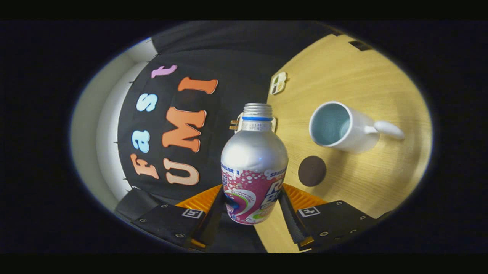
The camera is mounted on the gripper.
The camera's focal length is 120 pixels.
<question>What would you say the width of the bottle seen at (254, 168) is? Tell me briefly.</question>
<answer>About 5.8 centimetres across.</answer>
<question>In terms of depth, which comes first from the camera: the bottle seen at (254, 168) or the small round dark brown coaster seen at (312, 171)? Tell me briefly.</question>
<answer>Going with the bottle.</answer>
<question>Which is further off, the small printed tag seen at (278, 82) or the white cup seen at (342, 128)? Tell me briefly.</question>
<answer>The small printed tag is further away.</answer>
